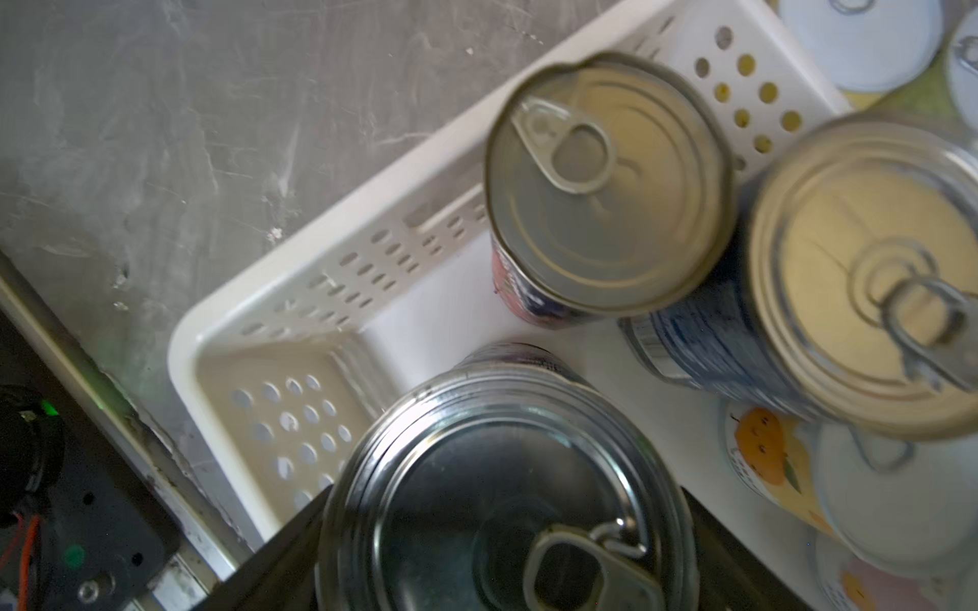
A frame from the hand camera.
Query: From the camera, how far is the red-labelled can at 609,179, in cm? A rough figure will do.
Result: Around 10 cm
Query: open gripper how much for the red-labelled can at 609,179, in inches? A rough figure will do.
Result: Around 3 in
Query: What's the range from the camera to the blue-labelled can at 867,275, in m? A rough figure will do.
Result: Around 0.10 m
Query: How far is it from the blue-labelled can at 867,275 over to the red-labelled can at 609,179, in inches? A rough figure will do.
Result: Around 3 in
